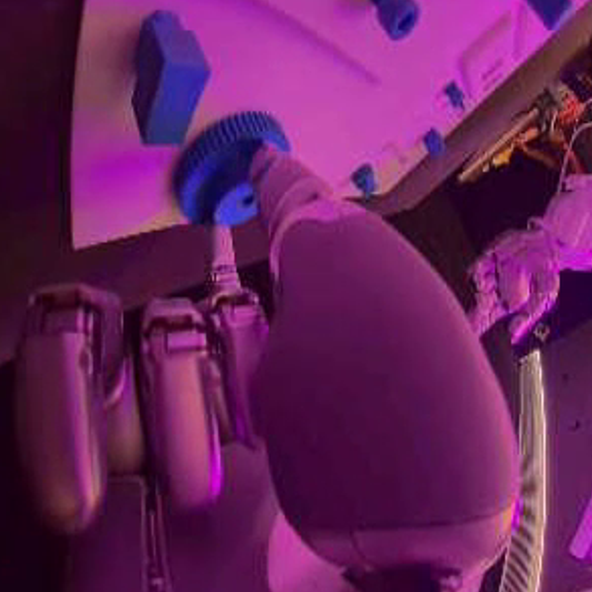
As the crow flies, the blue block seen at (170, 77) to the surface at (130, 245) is 12.4 cm.
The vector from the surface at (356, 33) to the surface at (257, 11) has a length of 4.0 cm.
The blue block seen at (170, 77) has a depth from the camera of 5.0 cm.
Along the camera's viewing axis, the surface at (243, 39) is 7.6 cm out.
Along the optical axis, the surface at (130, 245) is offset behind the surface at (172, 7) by 9.4 cm.
